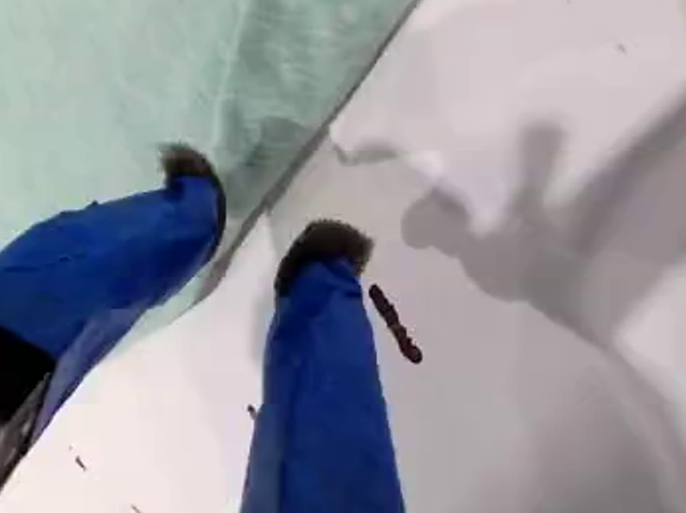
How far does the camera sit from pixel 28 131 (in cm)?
21.7

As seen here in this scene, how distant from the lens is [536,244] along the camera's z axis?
0.16 meters

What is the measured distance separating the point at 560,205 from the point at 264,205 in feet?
0.19

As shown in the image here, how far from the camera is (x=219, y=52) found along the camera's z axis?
18.1 centimetres

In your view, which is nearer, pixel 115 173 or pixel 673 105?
pixel 673 105

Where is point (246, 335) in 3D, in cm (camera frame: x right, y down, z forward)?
(-1.9, 1.6, 19.1)

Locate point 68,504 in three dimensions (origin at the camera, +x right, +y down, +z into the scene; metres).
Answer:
(-0.066, 0.059, 0.226)

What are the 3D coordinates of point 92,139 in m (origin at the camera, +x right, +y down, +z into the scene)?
(-0.053, -0.025, 0.206)

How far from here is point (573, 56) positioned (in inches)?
5.92

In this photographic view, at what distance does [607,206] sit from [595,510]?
48 millimetres

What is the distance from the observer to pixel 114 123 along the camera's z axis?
202 millimetres

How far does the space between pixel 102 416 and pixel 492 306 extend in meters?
0.10

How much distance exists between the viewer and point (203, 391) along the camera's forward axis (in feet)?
0.65

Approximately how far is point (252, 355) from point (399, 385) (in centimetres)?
3.3

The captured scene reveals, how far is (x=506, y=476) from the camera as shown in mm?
163

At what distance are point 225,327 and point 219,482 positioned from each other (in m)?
0.03

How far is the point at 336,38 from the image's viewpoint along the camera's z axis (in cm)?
16.7

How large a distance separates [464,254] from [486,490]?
0.133 ft

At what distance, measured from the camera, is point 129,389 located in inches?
8.30
